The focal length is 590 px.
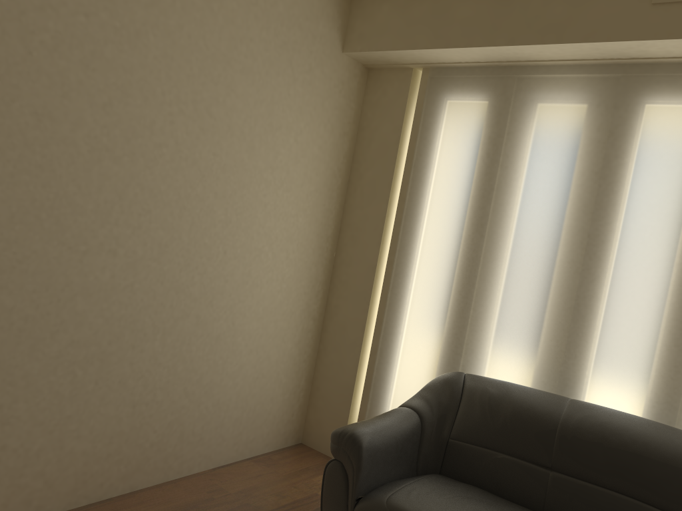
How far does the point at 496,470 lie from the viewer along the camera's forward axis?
277 centimetres

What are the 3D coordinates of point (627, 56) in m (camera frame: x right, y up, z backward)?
(1.41, 0.98, -2.90)

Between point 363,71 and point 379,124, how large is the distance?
38 cm

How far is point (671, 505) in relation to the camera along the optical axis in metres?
2.36

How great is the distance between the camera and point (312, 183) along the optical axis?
3706 millimetres

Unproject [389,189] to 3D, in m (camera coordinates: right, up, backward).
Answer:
(0.31, 0.43, -3.79)

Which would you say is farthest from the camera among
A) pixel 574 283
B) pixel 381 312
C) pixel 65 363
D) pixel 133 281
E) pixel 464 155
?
pixel 381 312

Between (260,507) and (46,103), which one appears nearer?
(46,103)

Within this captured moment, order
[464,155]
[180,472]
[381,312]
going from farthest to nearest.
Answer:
1. [381,312]
2. [464,155]
3. [180,472]

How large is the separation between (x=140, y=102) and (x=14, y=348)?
3.90 feet

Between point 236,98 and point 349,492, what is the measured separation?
203 centimetres

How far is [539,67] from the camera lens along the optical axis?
3237mm

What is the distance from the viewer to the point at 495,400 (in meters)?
2.90

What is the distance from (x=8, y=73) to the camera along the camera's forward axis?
2.23 meters

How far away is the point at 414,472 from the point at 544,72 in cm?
222

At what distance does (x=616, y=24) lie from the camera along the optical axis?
108 inches

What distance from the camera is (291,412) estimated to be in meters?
3.94

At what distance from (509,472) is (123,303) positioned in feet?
6.46

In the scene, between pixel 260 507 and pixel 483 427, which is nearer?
pixel 483 427

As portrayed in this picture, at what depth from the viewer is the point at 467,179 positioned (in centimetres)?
345

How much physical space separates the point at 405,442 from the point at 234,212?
1499 millimetres

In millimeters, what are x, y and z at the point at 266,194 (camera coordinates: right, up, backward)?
(-432, 352, -3408)

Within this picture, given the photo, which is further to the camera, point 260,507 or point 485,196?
point 485,196
